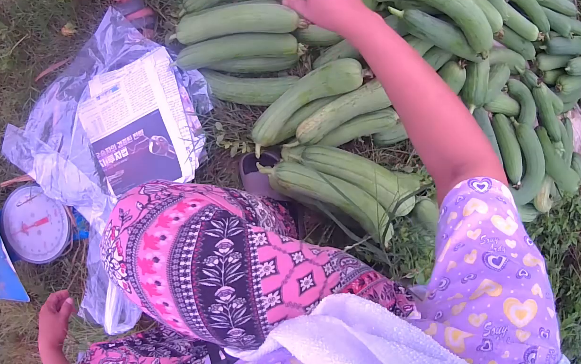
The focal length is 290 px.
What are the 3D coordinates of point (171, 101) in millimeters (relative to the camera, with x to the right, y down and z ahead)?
(-248, -166, 553)

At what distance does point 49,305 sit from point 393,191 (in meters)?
0.685

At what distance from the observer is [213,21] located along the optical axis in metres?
0.462

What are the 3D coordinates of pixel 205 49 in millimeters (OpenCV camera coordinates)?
(-164, -254, 503)

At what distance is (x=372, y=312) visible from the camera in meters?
0.211

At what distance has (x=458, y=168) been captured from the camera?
0.281 metres

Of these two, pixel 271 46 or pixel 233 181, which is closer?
pixel 271 46

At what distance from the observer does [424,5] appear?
1.346ft

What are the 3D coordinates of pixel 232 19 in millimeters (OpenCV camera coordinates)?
(-102, -289, 455)

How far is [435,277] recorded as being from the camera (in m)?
0.223

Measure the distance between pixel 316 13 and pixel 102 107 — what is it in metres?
0.513

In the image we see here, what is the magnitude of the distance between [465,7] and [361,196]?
38.1 cm

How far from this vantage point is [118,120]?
0.559 m

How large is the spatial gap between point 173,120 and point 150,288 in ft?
1.454

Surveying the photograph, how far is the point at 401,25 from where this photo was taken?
1.418 feet

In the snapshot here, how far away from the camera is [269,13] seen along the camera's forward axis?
1.461 feet

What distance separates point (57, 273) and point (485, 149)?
106.0 centimetres

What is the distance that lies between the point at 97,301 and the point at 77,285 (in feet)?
0.544

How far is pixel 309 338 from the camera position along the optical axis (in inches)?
7.69
